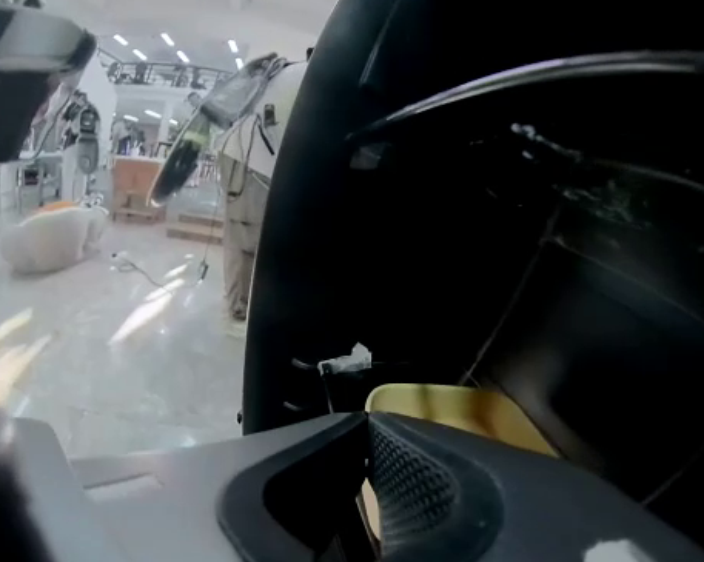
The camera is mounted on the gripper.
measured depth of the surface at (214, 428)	65.0 centimetres.
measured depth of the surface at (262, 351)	20.7 centimetres.
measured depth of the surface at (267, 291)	18.8 centimetres.
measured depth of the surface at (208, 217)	242.1 centimetres.
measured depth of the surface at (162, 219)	229.2 centimetres.
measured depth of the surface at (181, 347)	92.4 centimetres.
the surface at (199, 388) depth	77.2 centimetres.
